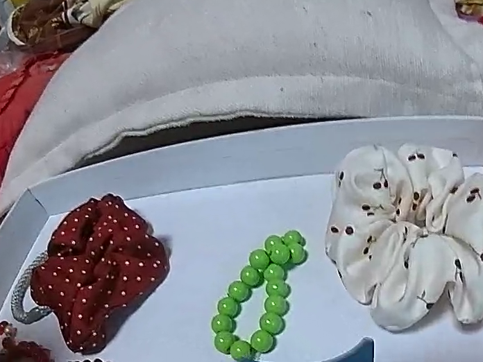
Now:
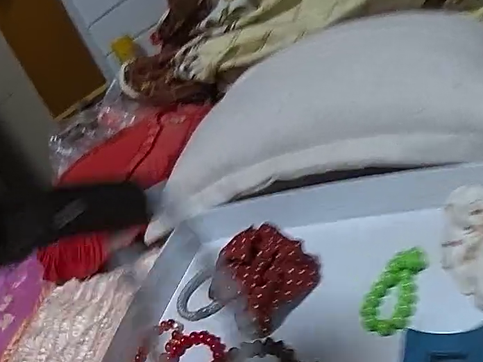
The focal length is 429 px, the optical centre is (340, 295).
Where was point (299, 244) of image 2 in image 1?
[141, 225]
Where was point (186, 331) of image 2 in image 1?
[17, 338]
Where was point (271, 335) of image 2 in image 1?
[101, 354]
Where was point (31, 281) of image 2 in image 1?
out of view
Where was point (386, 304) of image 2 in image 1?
[247, 314]
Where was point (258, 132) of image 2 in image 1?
[110, 77]
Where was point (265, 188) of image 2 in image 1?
[113, 149]
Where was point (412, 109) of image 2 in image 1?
[302, 42]
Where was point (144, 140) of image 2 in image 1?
[5, 92]
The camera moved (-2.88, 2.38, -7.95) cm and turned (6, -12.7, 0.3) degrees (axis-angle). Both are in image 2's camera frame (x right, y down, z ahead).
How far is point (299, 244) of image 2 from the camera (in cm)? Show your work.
In image 1: (141, 225)
Lens distortion: too large to triangulate
Estimated depth: about 30.9 cm
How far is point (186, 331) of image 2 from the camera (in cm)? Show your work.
In image 1: (17, 338)
Lens distortion: too large to triangulate
Estimated depth: about 33.3 cm
